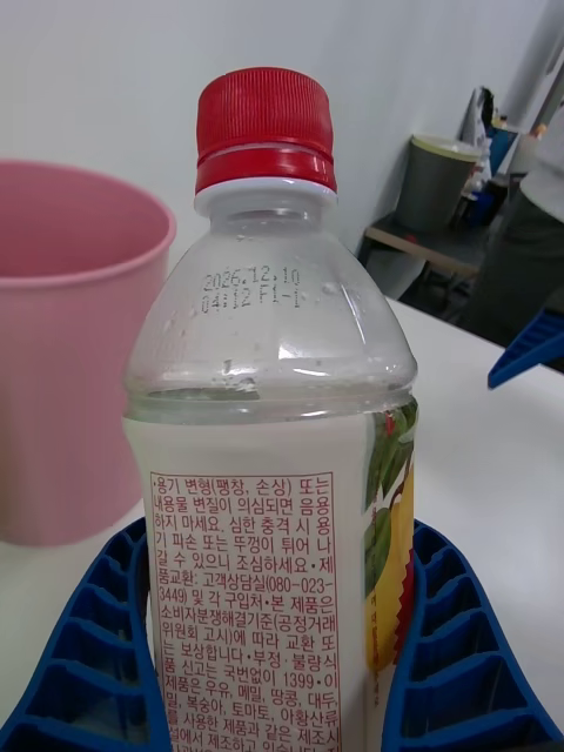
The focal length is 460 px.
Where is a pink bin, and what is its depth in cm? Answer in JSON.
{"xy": [79, 463], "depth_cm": 28.8}
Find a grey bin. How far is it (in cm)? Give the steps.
Pixel: (435, 176)
Endpoints: (404, 178), (460, 190)
Apparent size = √((460 - 404)² + (190 - 178)²) = 57 px
Actual size ≈ 16.6 cm
Depth = focal length × actual size / apparent size = 460 × 16.6 / 57 = 134.0 cm
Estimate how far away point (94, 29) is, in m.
0.396
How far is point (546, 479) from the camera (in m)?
0.481
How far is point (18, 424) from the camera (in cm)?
24.9
